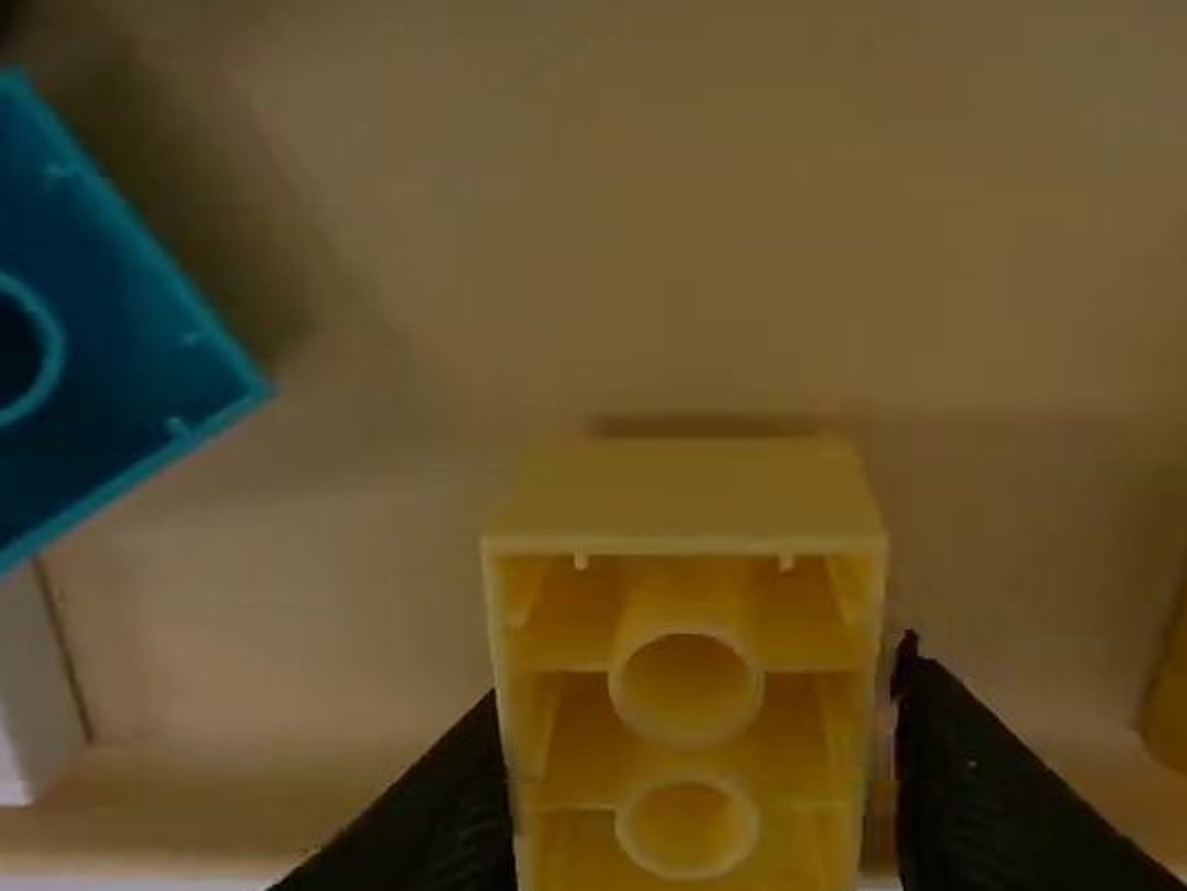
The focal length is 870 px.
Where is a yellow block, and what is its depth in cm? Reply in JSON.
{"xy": [685, 626], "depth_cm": 7.0}
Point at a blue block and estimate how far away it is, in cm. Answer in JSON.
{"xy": [98, 335], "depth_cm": 7.2}
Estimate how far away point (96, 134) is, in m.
0.08
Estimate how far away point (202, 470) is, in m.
0.09
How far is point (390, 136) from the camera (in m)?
0.08
